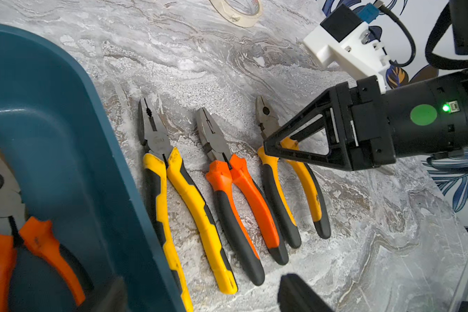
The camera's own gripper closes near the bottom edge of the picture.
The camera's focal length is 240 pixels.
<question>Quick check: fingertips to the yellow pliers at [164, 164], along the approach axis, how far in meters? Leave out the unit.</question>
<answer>0.114</answer>
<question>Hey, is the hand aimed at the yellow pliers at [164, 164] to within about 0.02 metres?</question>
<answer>Nope.</answer>
